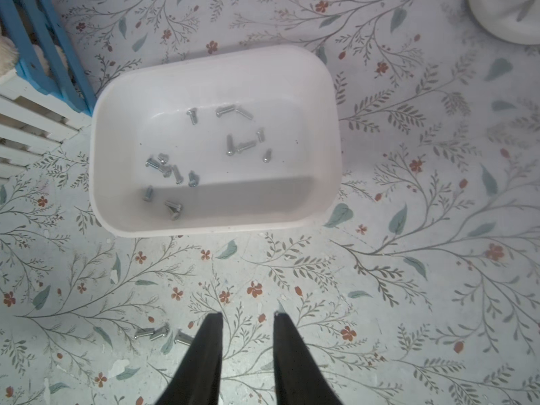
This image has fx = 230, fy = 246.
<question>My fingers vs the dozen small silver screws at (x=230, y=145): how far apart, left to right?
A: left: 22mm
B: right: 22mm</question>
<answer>A</answer>
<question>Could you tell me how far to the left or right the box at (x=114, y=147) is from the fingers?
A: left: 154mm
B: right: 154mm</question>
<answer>A</answer>
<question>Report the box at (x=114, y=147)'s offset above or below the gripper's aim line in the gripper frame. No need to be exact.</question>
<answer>up: 20mm</answer>
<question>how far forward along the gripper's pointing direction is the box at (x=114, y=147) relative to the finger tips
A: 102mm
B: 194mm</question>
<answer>B</answer>
